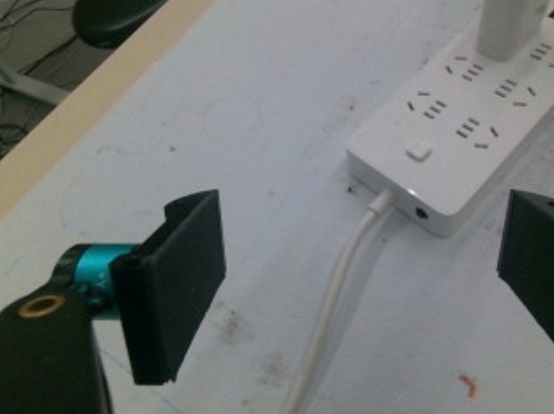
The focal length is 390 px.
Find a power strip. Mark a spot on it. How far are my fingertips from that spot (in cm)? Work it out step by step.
Where the fingertips would meet: at (360, 234), depth ≈ 11.4 cm
Power strip: at (438, 145), depth ≈ 23.9 cm
Ahead = object depth − fingertip depth = 23.9 − 11.4 = 12.5 cm
Right of the fingertips ≈ 5.9 cm
Down from the fingertips ≈ -4.7 cm
Total distance = √(ahead² + right² + down²) = √(12.5² + 5.9² + (-4.7)²) = 14.6 cm
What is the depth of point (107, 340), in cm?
24.2
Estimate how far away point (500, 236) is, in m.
0.235
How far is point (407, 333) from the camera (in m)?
0.216
